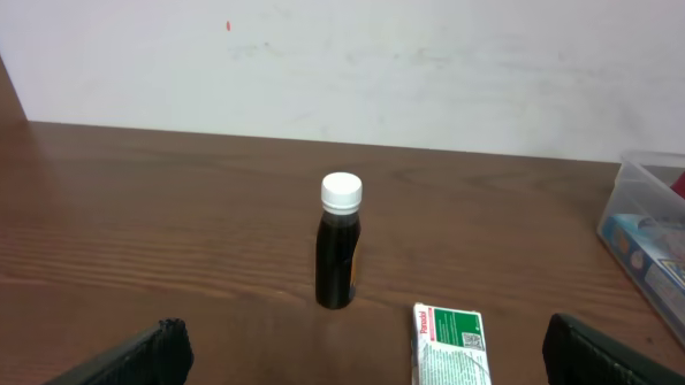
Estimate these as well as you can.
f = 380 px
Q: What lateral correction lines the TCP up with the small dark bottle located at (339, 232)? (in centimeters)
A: left: 1.4 cm
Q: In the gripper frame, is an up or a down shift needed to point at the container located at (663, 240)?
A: down
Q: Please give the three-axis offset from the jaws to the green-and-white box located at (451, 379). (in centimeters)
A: right: 5.9 cm, then down: 13.0 cm, then forward: 9.0 cm
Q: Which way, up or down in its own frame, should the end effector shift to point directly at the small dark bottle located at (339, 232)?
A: down
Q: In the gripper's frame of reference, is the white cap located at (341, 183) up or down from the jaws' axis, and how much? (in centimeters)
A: down: 3.4 cm
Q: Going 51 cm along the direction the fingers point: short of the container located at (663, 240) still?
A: no
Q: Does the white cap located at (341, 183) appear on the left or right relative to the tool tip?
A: left
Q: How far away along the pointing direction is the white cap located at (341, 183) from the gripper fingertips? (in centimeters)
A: 17.9 cm
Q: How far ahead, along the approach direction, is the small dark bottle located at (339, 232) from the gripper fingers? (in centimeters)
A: 17.1 cm
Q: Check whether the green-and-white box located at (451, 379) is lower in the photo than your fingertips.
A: yes
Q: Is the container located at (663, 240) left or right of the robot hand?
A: right
